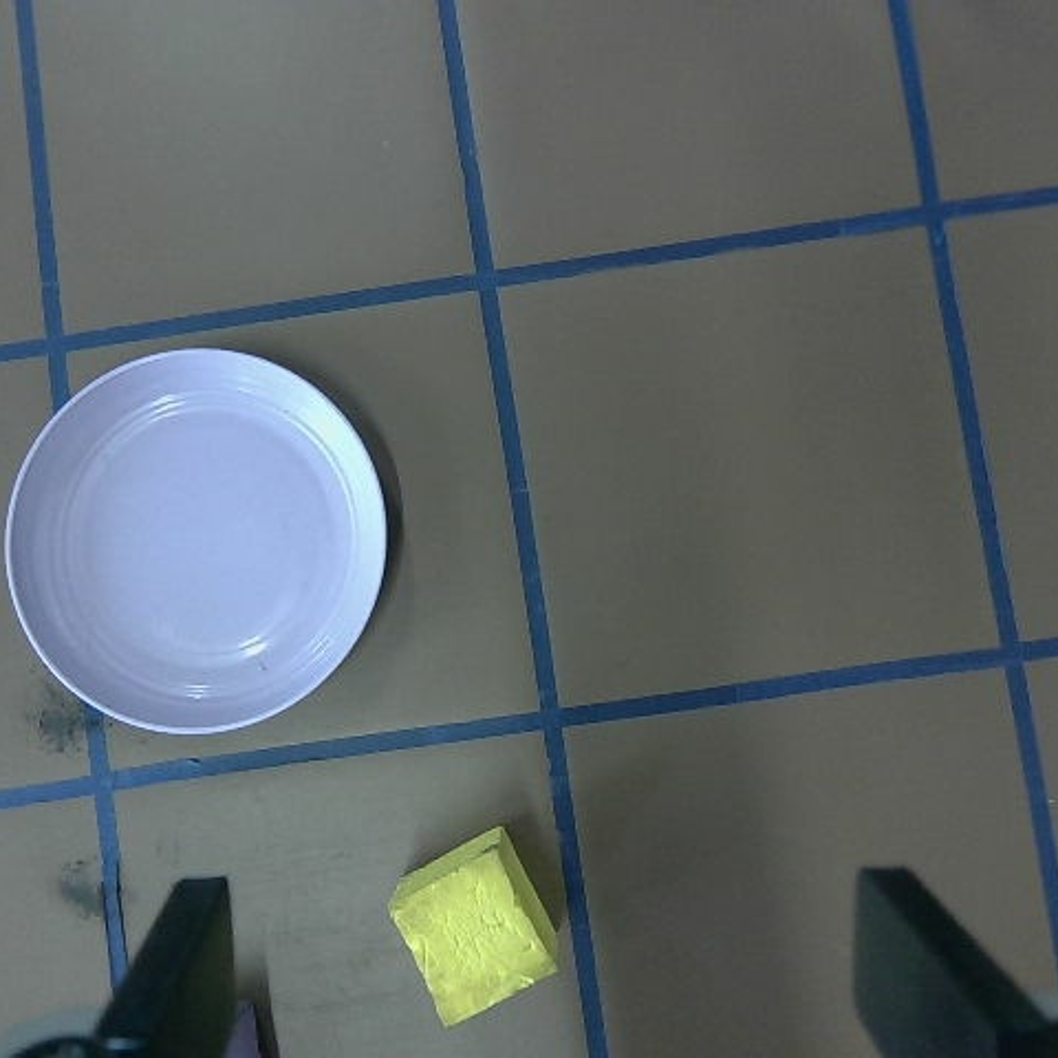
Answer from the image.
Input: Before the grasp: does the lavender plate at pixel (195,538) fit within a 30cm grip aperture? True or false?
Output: true
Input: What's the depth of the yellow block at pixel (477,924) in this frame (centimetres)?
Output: From the viewpoint of this photo, the yellow block at pixel (477,924) is 46.9cm away.
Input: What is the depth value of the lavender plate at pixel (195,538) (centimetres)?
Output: The z-distance from the camera to the lavender plate at pixel (195,538) is 54.7cm.
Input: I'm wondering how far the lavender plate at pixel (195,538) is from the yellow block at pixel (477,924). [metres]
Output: The straight-line distance between the yellow block at pixel (477,924) and the lavender plate at pixel (195,538) is 0.245m.
